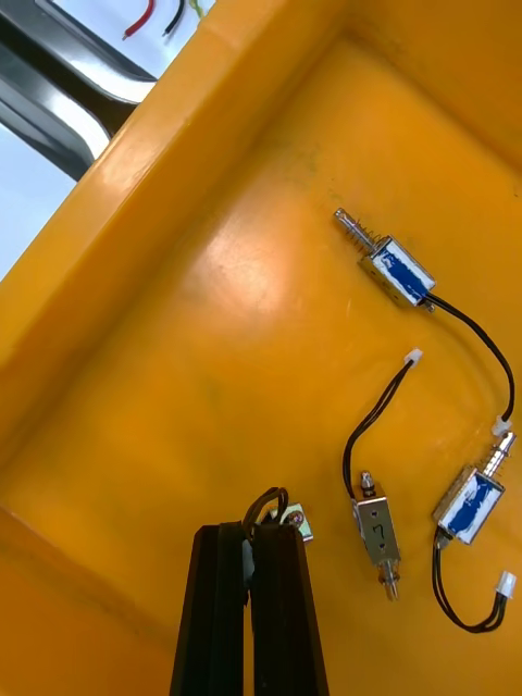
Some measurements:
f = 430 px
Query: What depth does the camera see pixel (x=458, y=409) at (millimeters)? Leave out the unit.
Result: 198
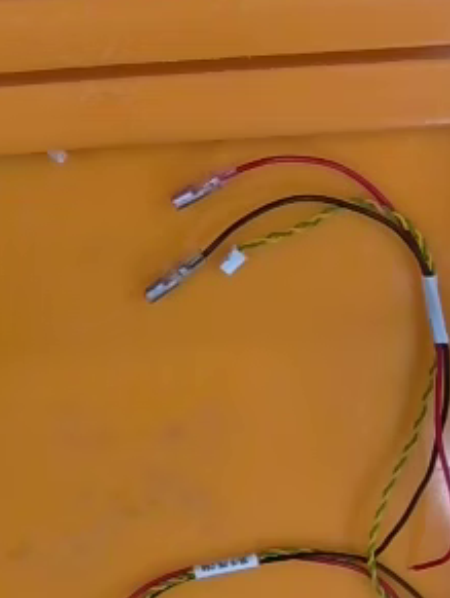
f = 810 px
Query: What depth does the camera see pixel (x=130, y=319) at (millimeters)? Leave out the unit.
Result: 262
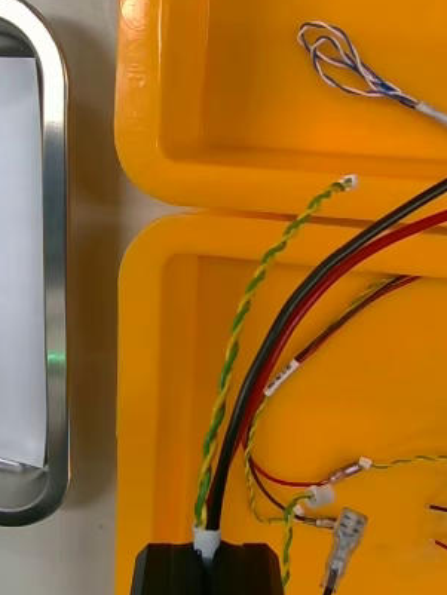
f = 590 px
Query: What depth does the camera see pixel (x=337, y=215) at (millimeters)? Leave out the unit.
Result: 204
